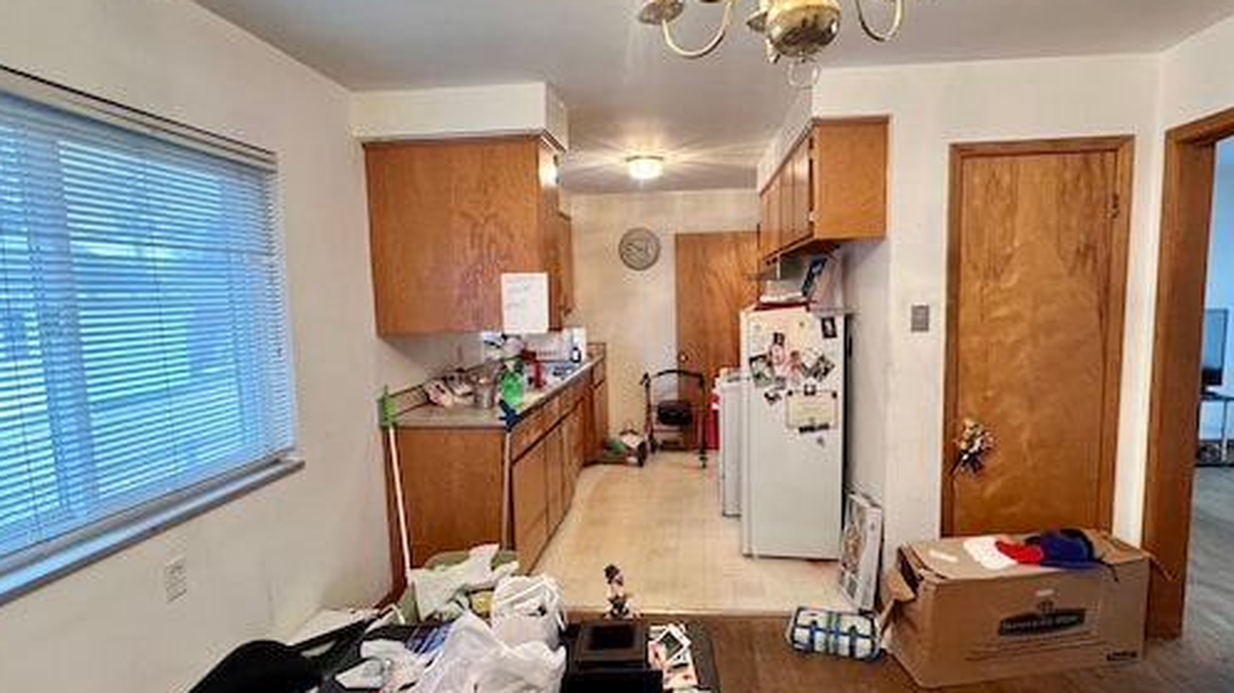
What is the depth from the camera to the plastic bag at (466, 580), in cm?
198.0
